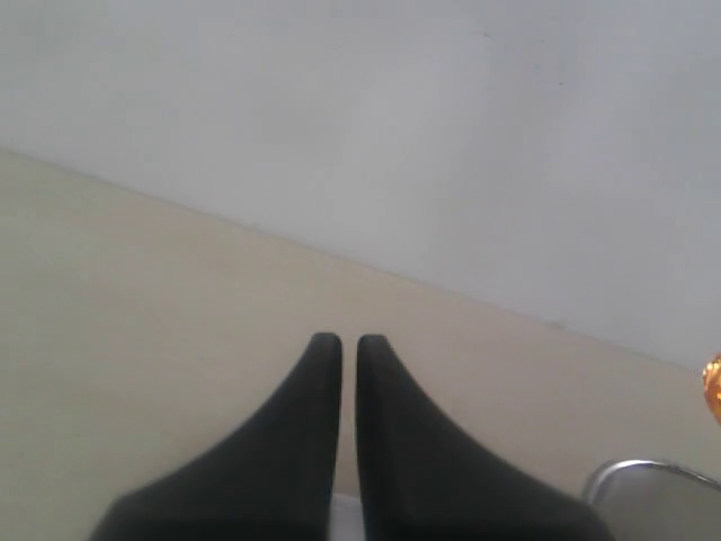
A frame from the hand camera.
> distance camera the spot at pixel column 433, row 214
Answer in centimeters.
I'd say 63.4 cm.
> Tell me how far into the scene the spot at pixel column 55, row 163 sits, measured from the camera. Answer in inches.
25.0 in or so.
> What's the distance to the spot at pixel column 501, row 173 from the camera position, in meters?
I'd estimate 0.606 m.
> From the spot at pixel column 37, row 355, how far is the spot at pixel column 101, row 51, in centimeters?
I get 33.5 cm.
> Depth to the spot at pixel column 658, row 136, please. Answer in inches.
22.7 in or so.
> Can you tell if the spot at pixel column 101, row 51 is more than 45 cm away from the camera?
yes
